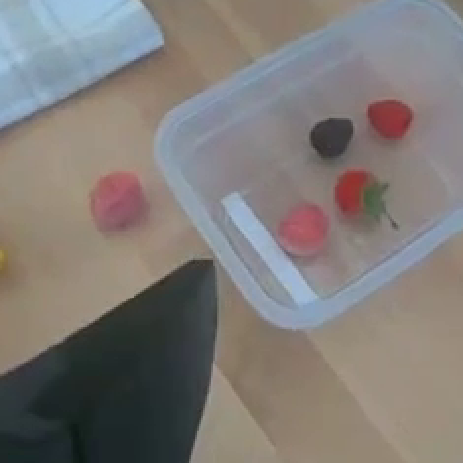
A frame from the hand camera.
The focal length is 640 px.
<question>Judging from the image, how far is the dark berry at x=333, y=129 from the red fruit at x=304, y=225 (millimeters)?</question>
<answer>Roughly 62 mm.</answer>
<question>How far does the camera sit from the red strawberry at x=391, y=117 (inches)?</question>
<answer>It's roughly 15.4 in from the lens.</answer>
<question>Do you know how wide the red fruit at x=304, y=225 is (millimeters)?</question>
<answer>I'd say 30 mm.</answer>
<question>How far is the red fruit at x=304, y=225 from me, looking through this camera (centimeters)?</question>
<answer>It's 36.5 cm away.</answer>
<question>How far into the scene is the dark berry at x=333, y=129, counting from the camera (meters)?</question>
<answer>Estimated at 0.383 m.</answer>
